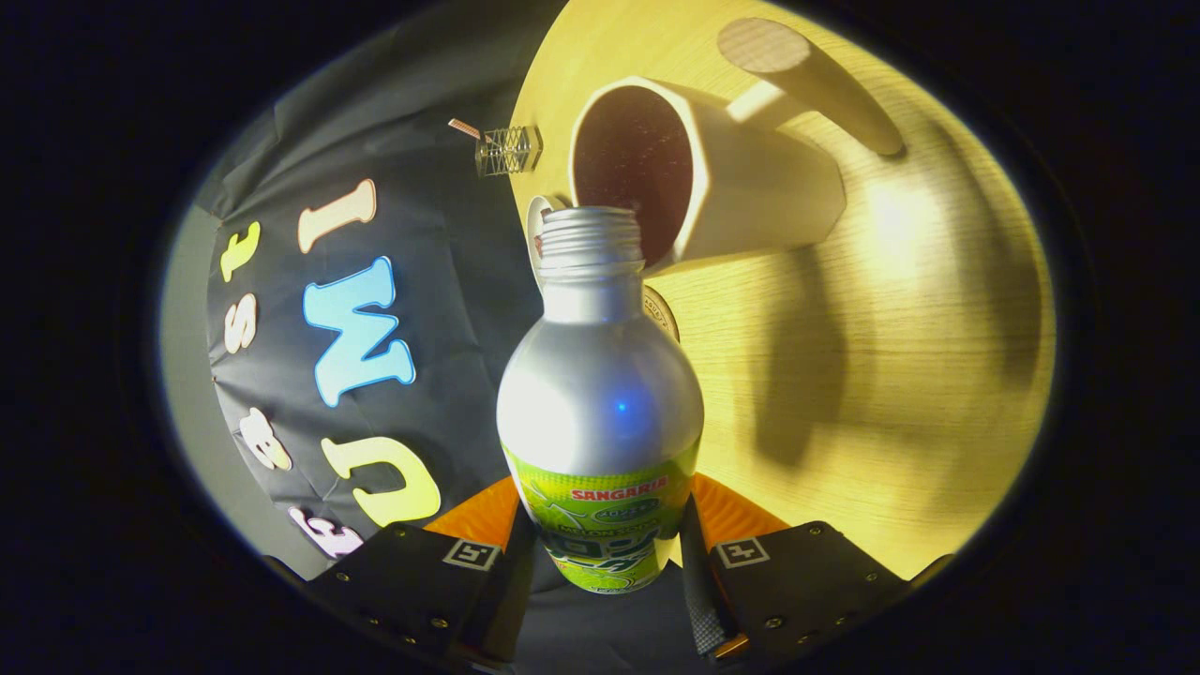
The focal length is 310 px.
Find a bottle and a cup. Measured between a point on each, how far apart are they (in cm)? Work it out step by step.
Bottle: pixel (597, 401), depth ≈ 7.2 cm
Cup: pixel (731, 190), depth ≈ 6.4 cm
Offset across the image ≈ 7.0 cm
Depth offset = 7.2 - 6.4 = 0.8 cm
Distance = √(offset across the image² + depth offset²) = √(7.0² + 0.8²) = 7.0 cm
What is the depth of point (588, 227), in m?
0.07
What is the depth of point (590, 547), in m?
0.09
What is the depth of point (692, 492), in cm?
11.4
